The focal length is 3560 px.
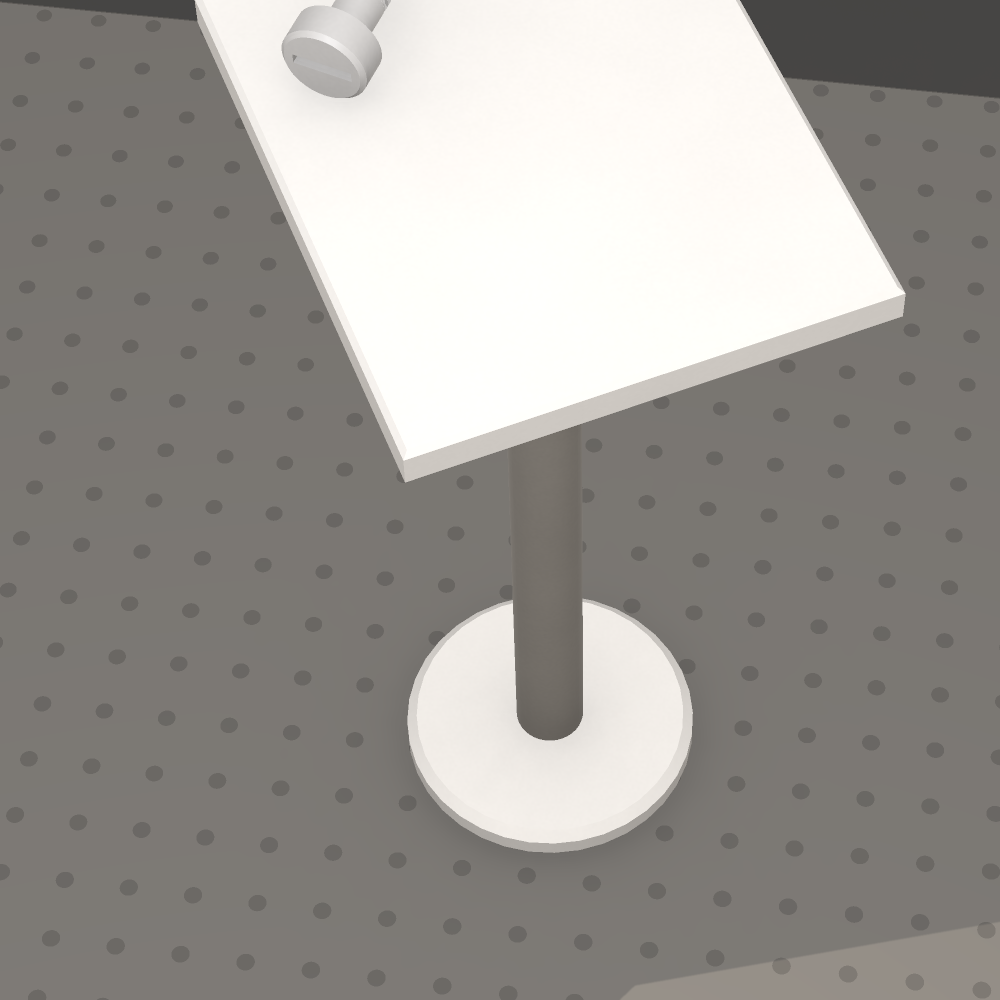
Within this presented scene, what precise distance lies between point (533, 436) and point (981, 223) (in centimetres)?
28.0

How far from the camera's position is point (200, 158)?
32.17 inches

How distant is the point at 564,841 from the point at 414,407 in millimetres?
190

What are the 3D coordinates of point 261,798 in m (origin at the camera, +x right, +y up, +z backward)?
(-0.049, -0.061, -0.725)

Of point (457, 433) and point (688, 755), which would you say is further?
point (688, 755)

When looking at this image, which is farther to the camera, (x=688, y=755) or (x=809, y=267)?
(x=688, y=755)

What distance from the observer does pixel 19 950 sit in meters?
0.708

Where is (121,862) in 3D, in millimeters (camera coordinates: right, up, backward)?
(-76, -73, -718)

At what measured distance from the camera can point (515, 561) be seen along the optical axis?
672mm

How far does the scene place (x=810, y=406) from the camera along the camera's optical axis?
77.5 cm

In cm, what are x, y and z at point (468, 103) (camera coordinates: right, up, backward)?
(-0.5, 6.4, -57.5)

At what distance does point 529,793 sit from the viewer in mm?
715

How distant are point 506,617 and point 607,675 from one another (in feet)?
0.082

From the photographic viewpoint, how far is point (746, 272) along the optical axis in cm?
55.5

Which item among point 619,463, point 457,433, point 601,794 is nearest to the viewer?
point 457,433

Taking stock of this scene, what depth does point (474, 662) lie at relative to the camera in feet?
2.403

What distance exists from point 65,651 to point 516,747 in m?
0.099

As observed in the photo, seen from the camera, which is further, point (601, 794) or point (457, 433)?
point (601, 794)

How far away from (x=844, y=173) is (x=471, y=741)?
0.570 feet

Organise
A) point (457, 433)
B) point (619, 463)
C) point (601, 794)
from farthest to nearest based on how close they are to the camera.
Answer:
point (619, 463)
point (601, 794)
point (457, 433)

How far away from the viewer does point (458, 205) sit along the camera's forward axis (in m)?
0.564

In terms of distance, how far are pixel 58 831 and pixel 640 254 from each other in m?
0.225

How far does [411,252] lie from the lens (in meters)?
0.559
